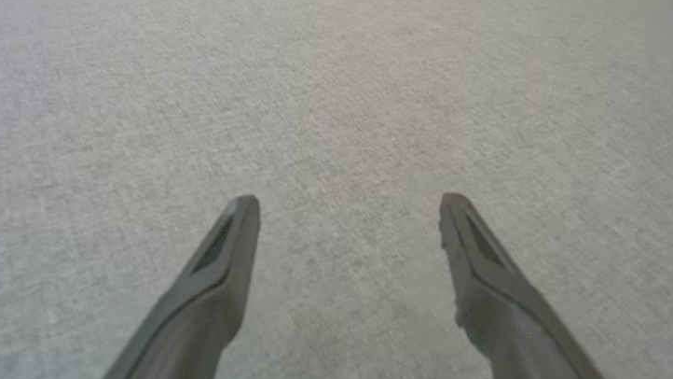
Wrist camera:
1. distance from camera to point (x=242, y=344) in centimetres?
Around 11.0cm.
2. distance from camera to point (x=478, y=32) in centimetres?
Around 25.3cm.
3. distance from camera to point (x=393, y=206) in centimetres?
Around 14.6cm.
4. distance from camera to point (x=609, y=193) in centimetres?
Around 16.4cm.
